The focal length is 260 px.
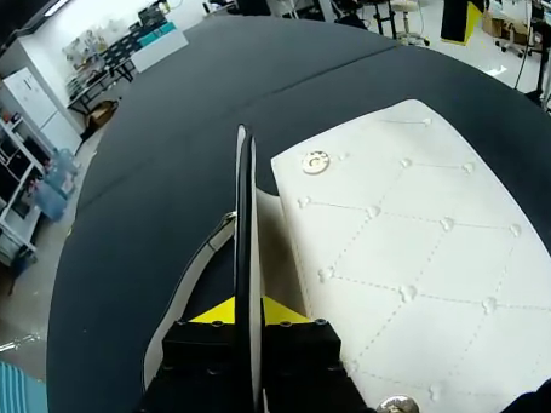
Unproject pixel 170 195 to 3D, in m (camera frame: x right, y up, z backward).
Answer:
(-0.122, 0.013, -0.281)

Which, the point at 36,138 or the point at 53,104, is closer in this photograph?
the point at 36,138

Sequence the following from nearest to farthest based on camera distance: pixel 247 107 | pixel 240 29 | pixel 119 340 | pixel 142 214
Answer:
1. pixel 119 340
2. pixel 142 214
3. pixel 247 107
4. pixel 240 29

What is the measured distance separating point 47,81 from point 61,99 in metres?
0.52

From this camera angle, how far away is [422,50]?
1.082 feet

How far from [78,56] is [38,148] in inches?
86.40

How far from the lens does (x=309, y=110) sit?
297mm

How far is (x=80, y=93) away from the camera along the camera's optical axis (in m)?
3.58

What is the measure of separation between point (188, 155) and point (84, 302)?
9.08 inches

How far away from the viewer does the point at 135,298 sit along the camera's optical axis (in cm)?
20.3

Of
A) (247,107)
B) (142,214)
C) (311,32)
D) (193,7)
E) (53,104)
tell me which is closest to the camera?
(142,214)

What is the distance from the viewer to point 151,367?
152 mm

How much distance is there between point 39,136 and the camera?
8.912 ft

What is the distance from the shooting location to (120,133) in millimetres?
510

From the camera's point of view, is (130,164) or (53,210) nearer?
(130,164)

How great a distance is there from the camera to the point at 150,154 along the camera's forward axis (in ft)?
1.21

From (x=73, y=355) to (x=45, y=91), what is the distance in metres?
5.42

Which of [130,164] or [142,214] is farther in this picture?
[130,164]

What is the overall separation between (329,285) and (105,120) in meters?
5.16

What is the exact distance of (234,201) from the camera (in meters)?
0.24

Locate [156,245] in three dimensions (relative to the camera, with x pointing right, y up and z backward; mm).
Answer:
(-119, -39, -238)

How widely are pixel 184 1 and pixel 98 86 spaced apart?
238.5cm

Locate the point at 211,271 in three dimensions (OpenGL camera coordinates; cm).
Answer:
(-5.1, -5.3, -19.8)
